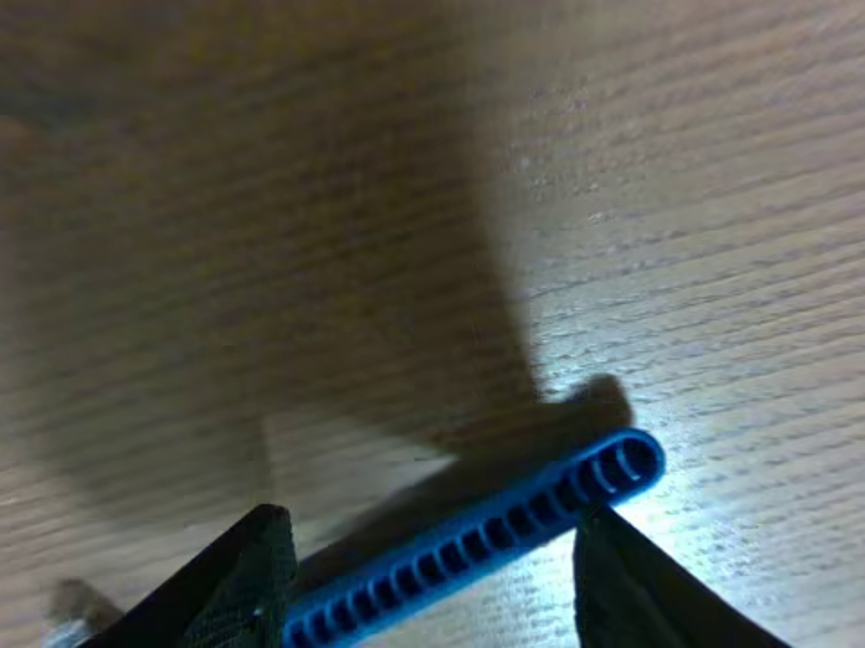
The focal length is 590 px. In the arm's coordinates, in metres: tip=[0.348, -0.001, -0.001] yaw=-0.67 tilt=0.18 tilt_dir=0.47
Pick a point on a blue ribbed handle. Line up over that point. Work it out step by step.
Blue ribbed handle: pixel (525, 515)
Spot straight below the gripper: (409, 494)
Error right in the image ≈ 0.020 m
Error up in the image ≈ -0.002 m
Image right, in the arm's axes = (cos(yaw), sin(yaw)) = (cos(-0.67), sin(-0.67)) = (0.784, -0.621)
Image up, in the arm's axes = (-sin(yaw), cos(yaw)) = (0.621, 0.784)
Move = error right × image right + error up × image up = 0.020 × (0.784, -0.621) + (-0.002) × (0.621, 0.784) = (0.014, -0.014) m
Goal = tip + move = (0.348, -0.001) + (0.014, -0.014) = (0.362, -0.015) m
Distance to move = √(0.014² + (-0.014)²) = 0.01980 m
Lined up before the move (within 0.02 m)? 0.01980 < 0.02, so yes
